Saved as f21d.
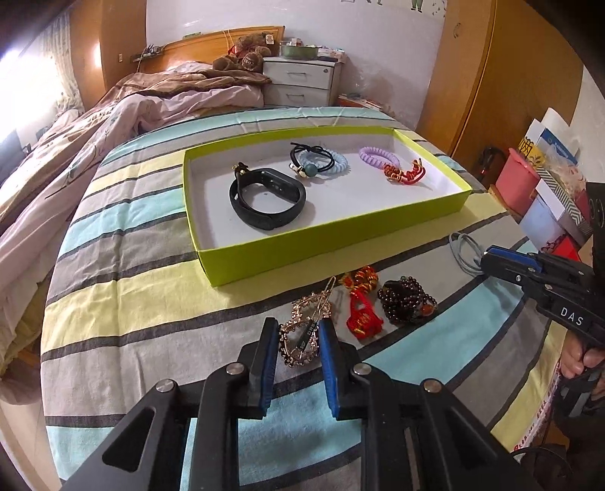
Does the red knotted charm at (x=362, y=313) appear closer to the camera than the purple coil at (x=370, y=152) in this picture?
Yes

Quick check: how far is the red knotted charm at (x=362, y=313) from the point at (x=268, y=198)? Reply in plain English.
Estimated: 12.4 centimeters.

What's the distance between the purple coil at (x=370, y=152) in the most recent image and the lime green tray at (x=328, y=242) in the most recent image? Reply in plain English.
That's roughly 19.0 centimeters.

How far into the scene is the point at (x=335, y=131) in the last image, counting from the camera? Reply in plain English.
That's 25.1 centimeters.

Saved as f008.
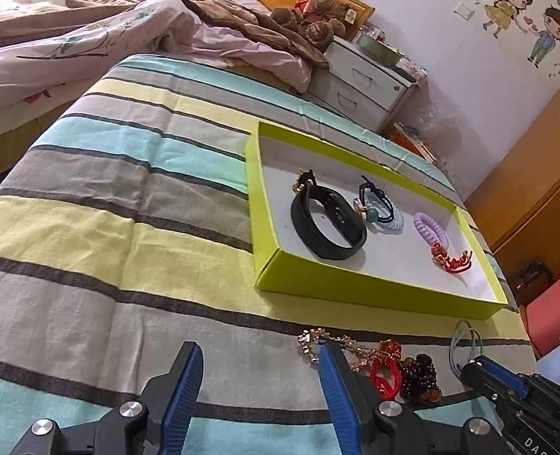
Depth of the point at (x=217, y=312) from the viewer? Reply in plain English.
About 15.3 centimeters from the camera.

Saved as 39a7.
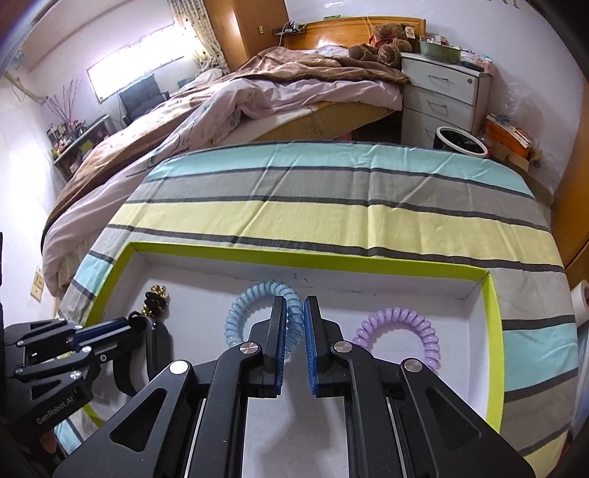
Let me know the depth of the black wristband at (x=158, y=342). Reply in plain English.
Roughly 12.2 centimeters.

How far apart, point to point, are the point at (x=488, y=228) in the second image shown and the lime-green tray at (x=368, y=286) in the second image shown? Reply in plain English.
roughly 115.5 centimeters

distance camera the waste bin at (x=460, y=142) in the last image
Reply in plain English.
The depth is 71.2 centimeters.

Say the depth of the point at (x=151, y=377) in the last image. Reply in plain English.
About 10.2 centimeters from the camera.

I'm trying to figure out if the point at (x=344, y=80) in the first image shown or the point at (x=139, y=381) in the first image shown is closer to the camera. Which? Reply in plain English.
The point at (x=139, y=381) in the first image shown is in front.

